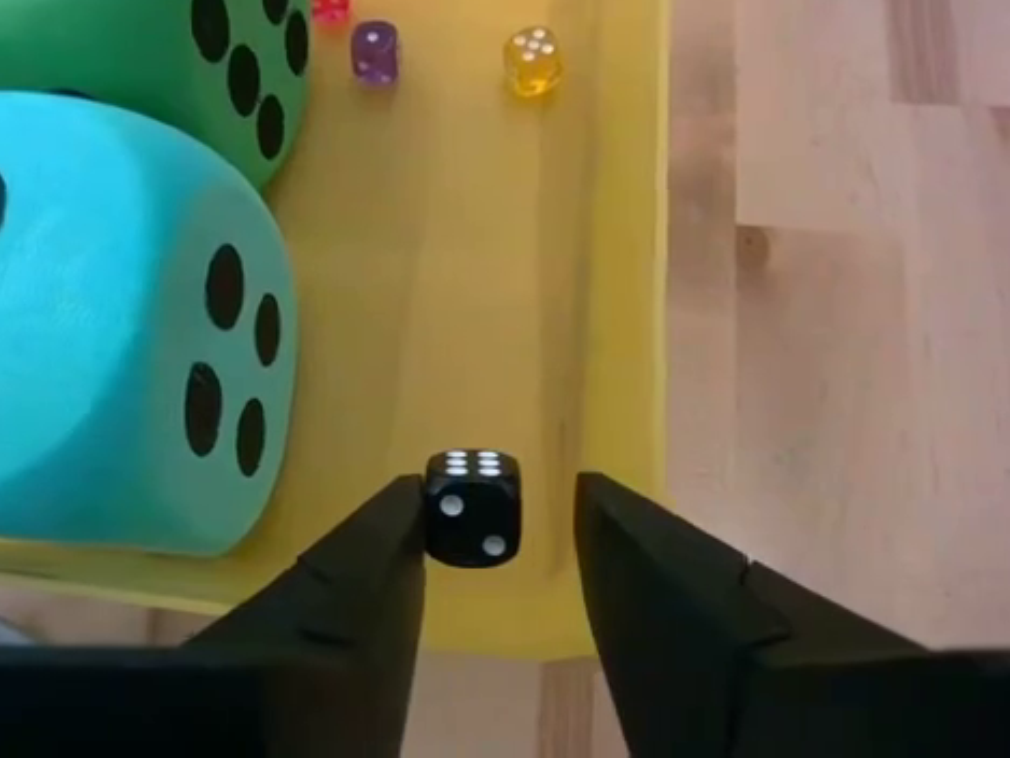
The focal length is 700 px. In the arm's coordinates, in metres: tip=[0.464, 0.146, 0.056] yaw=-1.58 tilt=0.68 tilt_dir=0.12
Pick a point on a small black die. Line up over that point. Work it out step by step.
Small black die: pixel (470, 474)
Spot straight below the gripper: (505, 499)
Offset right in the image: about -0.004 m
Offset up in the image: about 0.002 m
Image right, in the arm's axes = (cos(yaw), sin(yaw)) = (cos(-1.58), sin(-1.58)) = (-0.009, -1.000)
Image up, in the arm's axes = (-sin(yaw), cos(yaw)) = (1.000, -0.009)
Move = offset right * image right + offset up * image up = -0.004 * (-0.009, -1.000) + 0.002 * (1.000, -0.009) = (0.002, 0.004) m
New position = tip + move = (0.464, 0.146) + (0.002, 0.004) = (0.466, 0.150) m
Length of the move = sqrt(0.002^2 + 0.004^2) = 0.004 m
Already lined up (within 0.02 m)? 0.004 < 0.02, so yes
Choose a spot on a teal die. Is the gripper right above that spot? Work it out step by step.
Teal die: pixel (20, 293)
Spot straight below the gripper: (505, 499)
Offset right in the image: about -0.074 m
Offset up in the image: about 0.031 m
Image right, in the arm's axes = (cos(yaw), sin(yaw)) = (cos(-1.58), sin(-1.58)) = (-0.009, -1.000)
Image up, in the arm's axes = (-sin(yaw), cos(yaw)) = (1.000, -0.009)
Move = offset right * image right + offset up * image up = -0.074 * (-0.009, -1.000) + 0.031 * (1.000, -0.009) = (0.032, 0.074) m
New position = tip + move = (0.464, 0.146) + (0.032, 0.074) = (0.496, 0.220) m
Length of the move = sqrt(0.032^2 + 0.074^2) = 0.081 m
Lined up (within 0.02 m)? 0.081 >= 0.02, so no
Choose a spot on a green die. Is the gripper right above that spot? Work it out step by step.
Green die: pixel (184, 50)
Spot straight below the gripper: (505, 499)
Offset right in the image: about -0.064 m
Offset up in the image: about 0.095 m
Image right, in the arm's axes = (cos(yaw), sin(yaw)) = (cos(-1.58), sin(-1.58)) = (-0.009, -1.000)
Image up, in the arm's axes = (-sin(yaw), cos(yaw)) = (1.000, -0.009)
Move = offset right * image right + offset up * image up = -0.064 * (-0.009, -1.000) + 0.095 * (1.000, -0.009) = (0.096, 0.063) m
New position = tip + move = (0.464, 0.146) + (0.096, 0.063) = (0.560, 0.209) m
Length of the move = sqrt(0.096^2 + 0.063^2) = 0.115 m
Lined up (within 0.02 m)? 0.115 >= 0.02, so no
